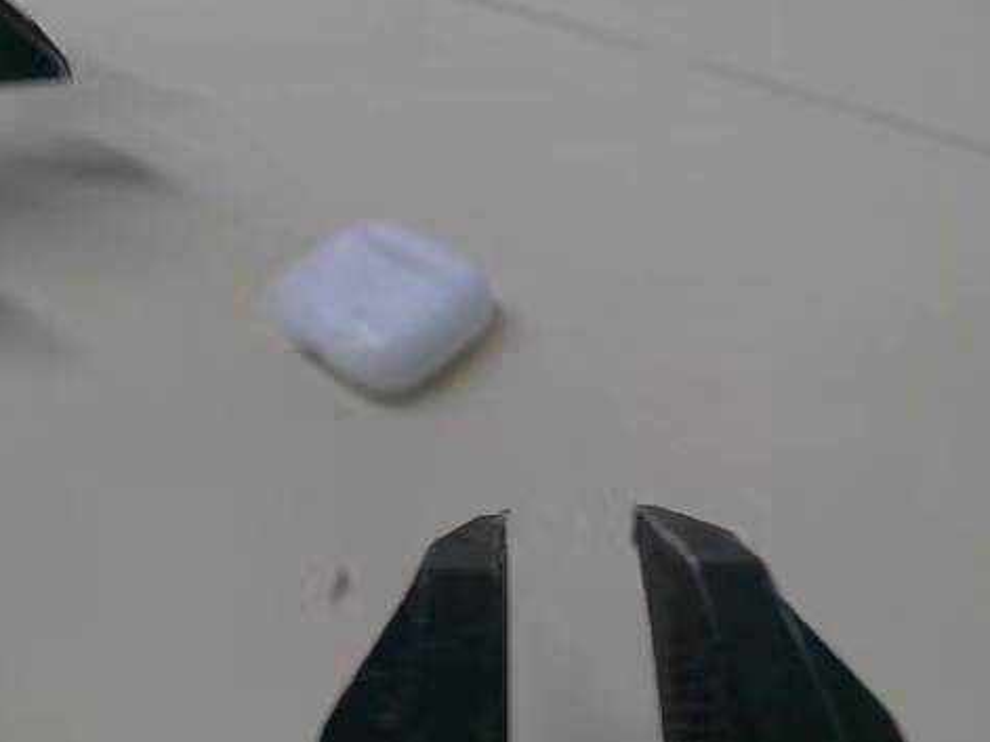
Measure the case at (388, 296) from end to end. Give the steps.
Actual span ≈ 4.6 cm
Edge pixels: (322, 363), (443, 243)
Span in the image = sqrt((443 - 322)^2 + (363 - 243)^2) = 170 px
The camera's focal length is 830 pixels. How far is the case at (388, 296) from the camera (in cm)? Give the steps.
Depth = focal length * actual span / span in the image = 830 * 4.6 / 170 = 22.5 cm
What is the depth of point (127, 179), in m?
0.288
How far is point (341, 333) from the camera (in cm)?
20.7
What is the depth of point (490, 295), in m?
0.218
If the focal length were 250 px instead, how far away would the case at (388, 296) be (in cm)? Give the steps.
Depth = focal length * actual span / span in the image = 250 * 4.6 / 170 = 6.8 cm
